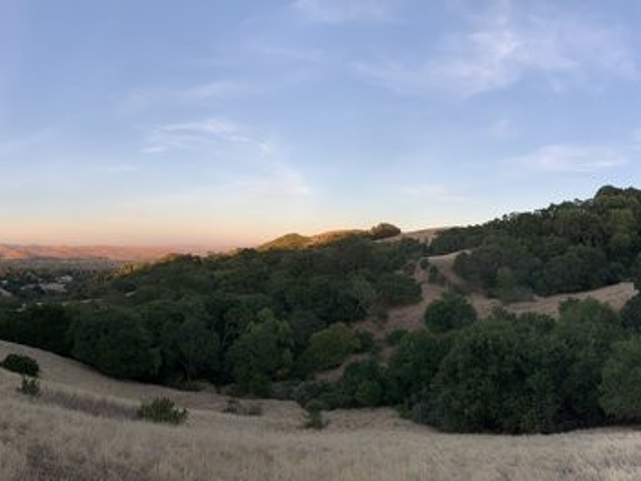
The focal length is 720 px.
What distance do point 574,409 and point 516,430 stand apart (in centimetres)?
422

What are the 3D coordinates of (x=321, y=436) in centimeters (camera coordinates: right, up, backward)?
(8, -691, -2556)

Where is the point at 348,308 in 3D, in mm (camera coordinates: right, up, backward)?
(2820, -6550, -69226)

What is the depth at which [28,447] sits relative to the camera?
459 inches

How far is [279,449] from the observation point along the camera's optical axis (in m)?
18.1

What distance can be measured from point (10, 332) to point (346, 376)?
27.4m

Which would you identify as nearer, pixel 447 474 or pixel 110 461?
pixel 110 461

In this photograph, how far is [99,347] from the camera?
52.3 metres

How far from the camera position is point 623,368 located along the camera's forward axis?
31141mm

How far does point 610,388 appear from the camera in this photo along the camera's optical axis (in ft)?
103

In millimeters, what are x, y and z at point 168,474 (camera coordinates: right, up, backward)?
(-2385, -3713, -11671)

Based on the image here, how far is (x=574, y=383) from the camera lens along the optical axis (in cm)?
3466

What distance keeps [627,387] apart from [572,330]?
28.0ft

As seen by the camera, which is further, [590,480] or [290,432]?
[290,432]

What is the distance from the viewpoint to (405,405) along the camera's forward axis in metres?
41.7

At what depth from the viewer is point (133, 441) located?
15212 millimetres

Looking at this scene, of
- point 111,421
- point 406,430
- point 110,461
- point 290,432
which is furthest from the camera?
point 406,430

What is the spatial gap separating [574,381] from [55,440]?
91.7ft

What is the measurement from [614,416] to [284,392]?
24.7m

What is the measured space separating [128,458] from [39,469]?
2.20 metres

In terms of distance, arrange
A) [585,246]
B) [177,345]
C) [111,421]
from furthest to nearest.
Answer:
[585,246] → [177,345] → [111,421]

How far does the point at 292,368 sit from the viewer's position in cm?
5802

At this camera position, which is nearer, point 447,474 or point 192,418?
point 447,474
